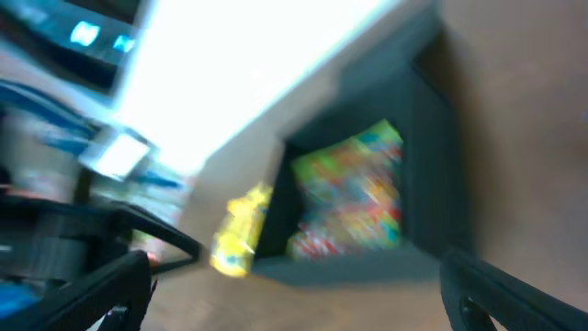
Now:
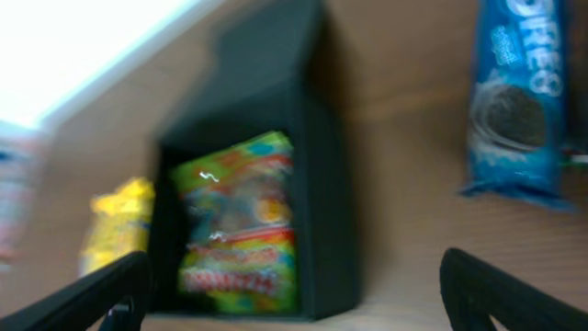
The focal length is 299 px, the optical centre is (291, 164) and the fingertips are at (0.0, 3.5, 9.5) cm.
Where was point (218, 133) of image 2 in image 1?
[333, 124]
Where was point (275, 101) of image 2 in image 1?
[385, 92]
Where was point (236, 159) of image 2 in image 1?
[348, 149]
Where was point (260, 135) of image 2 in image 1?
[371, 127]
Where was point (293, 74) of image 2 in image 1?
[404, 62]
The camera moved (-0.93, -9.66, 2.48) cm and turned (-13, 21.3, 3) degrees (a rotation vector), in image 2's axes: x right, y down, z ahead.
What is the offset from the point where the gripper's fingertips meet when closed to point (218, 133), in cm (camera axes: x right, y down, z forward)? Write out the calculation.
In image 1: (333, 124)
Lens distortion: small
Without the rotation = (333, 124) rotated by (13, -21.3, -3) degrees = (215, 50)
Parallax in y = 50 - 133 = -83 px
Pixels from centre = 50 - 164 = -114 px
Depth = (focal length · move down - pixels from centre · move ahead) / parallax = (299 · (-9.66) - (-114) · 2.48) / (-83) = (-2888.34 - (-282.72)) / (-83) = -2605.62 / (-83) = 31.4 cm
Right of the camera = (x - centre x) · depth / focal length = (218 - 291) · 31.4 / 299 = -7.7 cm
Down from the camera = (y - centre y) · depth / focal length = (133 - 164) · 31.4 / 299 = -3.3 cm
From the fingertips = (right, down, depth) - fingertips = (-7.7, -3.3, 31.4) - (0.0, 3.5, 9.5) = (-7.7, -6.8, 21.9) cm
Would the fingertips close on that exact spot? no
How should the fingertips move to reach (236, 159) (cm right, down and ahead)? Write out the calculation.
In image 1: (348, 149)
Lens distortion: small
Without the rotation = (348, 149) rotated by (13, -21.3, -3) degrees = (232, 78)
Parallax in y = 78 - 159 = -81 px
Pixels from centre = 78 - 164 = -86 px
Depth = (focal length · move down - pixels from centre · move ahead) / parallax = (299 · (-9.66) - (-86) · 2.48) / (-81) = (-2888.34 - (-213.28)) / (-81) = -2675.06 / (-81) = 33.0 cm
Right of the camera = (x - centre x) · depth / focal length = (236 - 291) · 33.0 / 299 = -6.1 cm
Down from the camera = (y - centre y) · depth / focal length = (159 - 164) · 33.0 / 299 = -0.6 cm
From the fingertips = (right, down, depth) - fingertips = (-6.1, -0.6, 33.0) - (0.0, 3.5, 9.5) = (-6.1, -4.1, 23.5) cm
Would the fingertips close on that exact spot? no
